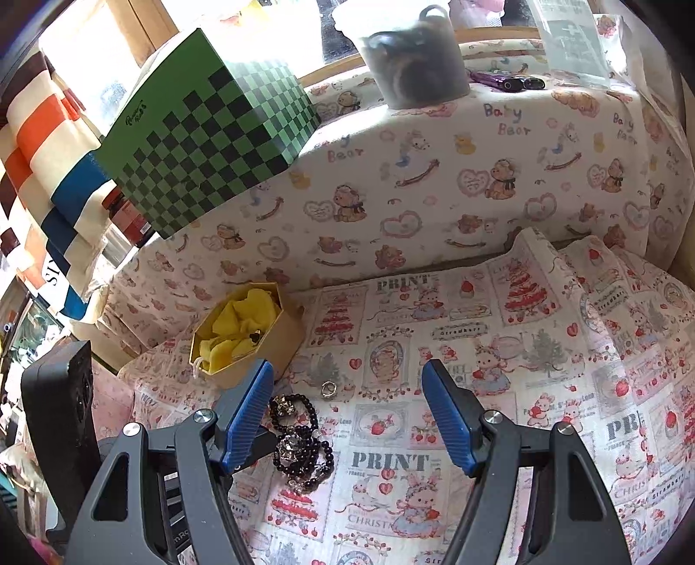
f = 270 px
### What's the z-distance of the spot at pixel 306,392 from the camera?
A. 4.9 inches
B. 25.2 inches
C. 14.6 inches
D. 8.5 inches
D.

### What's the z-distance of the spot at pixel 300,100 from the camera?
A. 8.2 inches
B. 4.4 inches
A.

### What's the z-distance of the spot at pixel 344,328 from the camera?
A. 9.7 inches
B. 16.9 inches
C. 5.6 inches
A.

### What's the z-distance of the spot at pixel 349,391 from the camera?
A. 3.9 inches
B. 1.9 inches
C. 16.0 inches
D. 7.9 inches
D.

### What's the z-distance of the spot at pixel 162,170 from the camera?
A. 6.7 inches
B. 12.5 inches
A.

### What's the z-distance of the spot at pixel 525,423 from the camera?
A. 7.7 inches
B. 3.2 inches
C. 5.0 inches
C.

